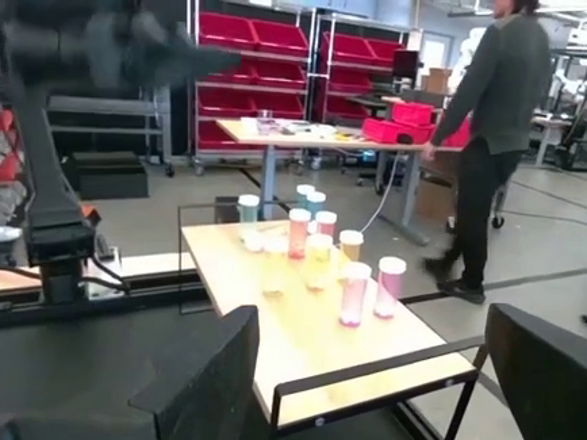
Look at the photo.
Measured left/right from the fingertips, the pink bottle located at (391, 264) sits 2.1 inches right.
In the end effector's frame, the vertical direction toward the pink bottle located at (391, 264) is down.
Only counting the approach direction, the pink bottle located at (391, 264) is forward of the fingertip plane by 12.6 inches.
